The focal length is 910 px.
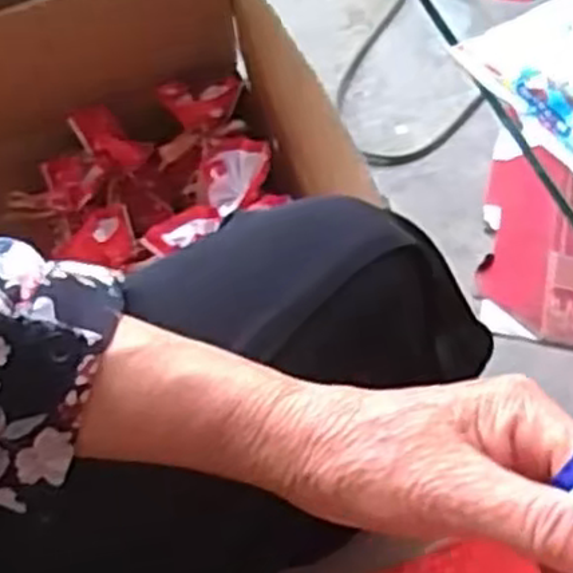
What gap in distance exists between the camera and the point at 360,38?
110.6cm

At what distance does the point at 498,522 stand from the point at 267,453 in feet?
0.262

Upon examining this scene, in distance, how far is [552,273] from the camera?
3.046ft

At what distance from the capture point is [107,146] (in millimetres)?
792

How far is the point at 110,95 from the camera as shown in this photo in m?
0.809

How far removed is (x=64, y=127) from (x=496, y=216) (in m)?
0.451

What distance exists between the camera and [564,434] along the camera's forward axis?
0.978 feet

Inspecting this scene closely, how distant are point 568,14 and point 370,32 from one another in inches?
28.13

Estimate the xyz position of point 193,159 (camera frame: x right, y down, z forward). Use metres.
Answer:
(-0.085, -0.116, 0.836)

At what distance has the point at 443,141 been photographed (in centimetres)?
101.2

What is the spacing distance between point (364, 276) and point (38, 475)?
0.482ft

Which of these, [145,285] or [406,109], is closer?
[145,285]

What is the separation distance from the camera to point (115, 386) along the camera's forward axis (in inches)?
12.30

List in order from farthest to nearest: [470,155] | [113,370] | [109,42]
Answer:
[470,155] → [109,42] → [113,370]

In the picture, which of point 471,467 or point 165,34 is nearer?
point 471,467

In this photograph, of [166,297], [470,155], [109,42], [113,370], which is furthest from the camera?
[470,155]

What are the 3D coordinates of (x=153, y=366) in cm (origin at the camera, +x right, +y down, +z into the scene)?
(-4.6, 2.7, 31.8)

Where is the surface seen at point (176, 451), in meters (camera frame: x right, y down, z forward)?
(-0.039, 0.059, 0.328)

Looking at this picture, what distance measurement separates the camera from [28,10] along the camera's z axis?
70.6 centimetres

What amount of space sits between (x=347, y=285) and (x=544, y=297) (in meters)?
0.611

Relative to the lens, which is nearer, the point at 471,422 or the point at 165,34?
the point at 471,422

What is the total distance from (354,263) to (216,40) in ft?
1.545

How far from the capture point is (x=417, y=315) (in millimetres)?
397
